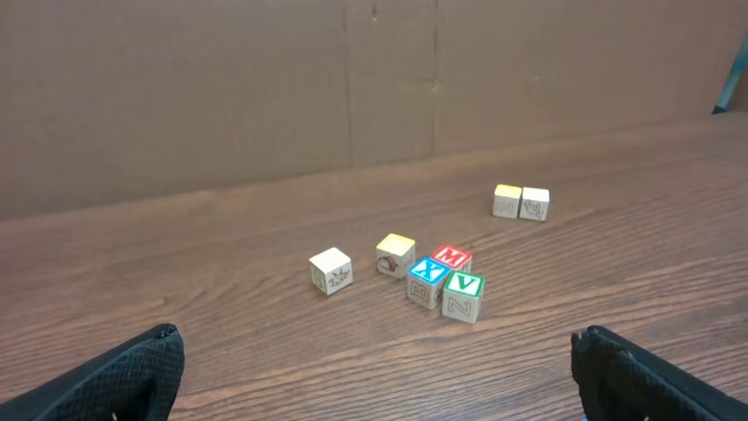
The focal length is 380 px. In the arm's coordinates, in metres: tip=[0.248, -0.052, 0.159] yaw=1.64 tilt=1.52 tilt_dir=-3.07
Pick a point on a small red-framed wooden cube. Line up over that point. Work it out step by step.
Small red-framed wooden cube: pixel (450, 256)
Where the gripper would land: below the picture
Gap right in the picture ~ 0.069 m
Gap up in the picture ~ 0.231 m
Picture right, in the arm's axes = (cos(yaw), sin(yaw)) = (cos(1.64), sin(1.64)) = (-0.069, 0.998)
Picture up, in the arm's axes = (-sin(yaw), cos(yaw)) = (-0.998, -0.069)
Move = gap right * picture right + gap up * picture up = 0.069 * (-0.069, 0.998) + 0.231 * (-0.998, -0.069) = (-0.235, 0.053) m
Goal = tip + move = (0.248, -0.052) + (-0.235, 0.053) = (0.013, 0.001) m
Distance to move = sqrt((-0.235)**2 + 0.053**2) = 0.241 m
Lined up before the move (within 0.02 m)? 0.241 >= 0.02, so no
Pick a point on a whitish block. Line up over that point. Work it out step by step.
Whitish block: pixel (331, 262)
Where the gripper would land: below the picture
Gap right in the picture ~ -0.044 m
Gap up in the picture ~ 0.227 m
Picture right, in the arm's axes = (cos(yaw), sin(yaw)) = (cos(1.64), sin(1.64)) = (-0.069, 0.998)
Picture up, in the arm's axes = (-sin(yaw), cos(yaw)) = (-0.998, -0.069)
Move = gap right * picture right + gap up * picture up = -0.044 * (-0.069, 0.998) + 0.227 * (-0.998, -0.069) = (-0.224, -0.060) m
Goal = tip + move = (0.248, -0.052) + (-0.224, -0.060) = (0.024, -0.112) m
Distance to move = sqrt((-0.224)**2 + (-0.060)**2) = 0.232 m
Lined up before the move (within 0.02 m)? 0.232 >= 0.02, so no
